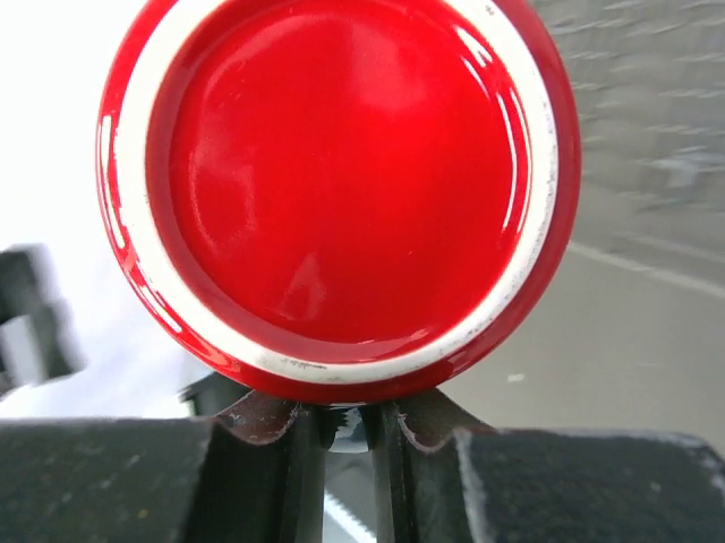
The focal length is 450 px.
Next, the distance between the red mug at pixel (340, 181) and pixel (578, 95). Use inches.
16.3

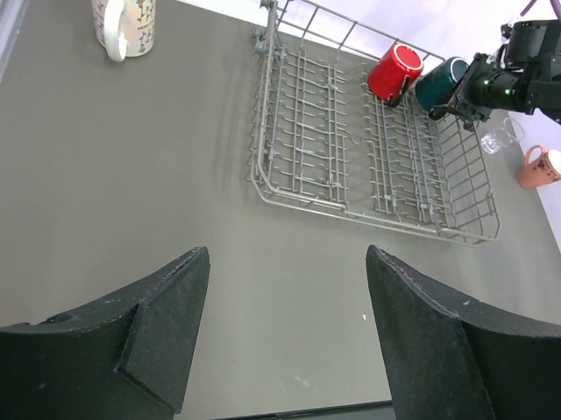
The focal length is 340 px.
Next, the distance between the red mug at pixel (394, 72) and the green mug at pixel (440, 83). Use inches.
3.7

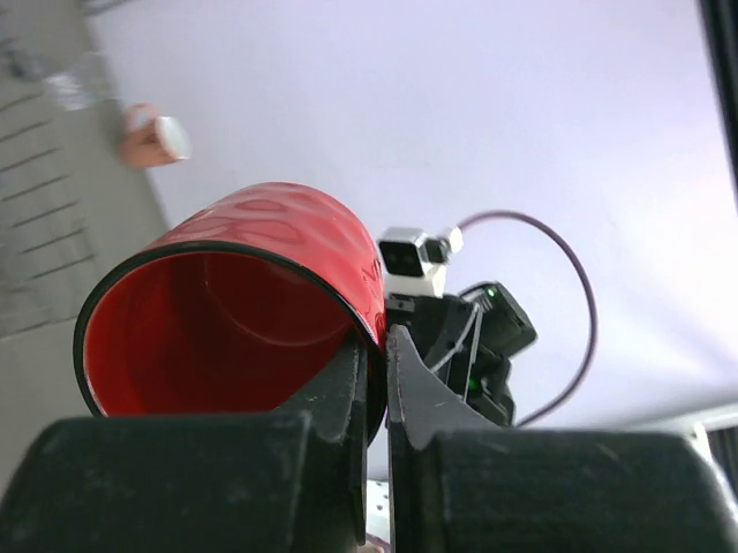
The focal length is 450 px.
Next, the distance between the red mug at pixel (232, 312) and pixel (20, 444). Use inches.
16.1

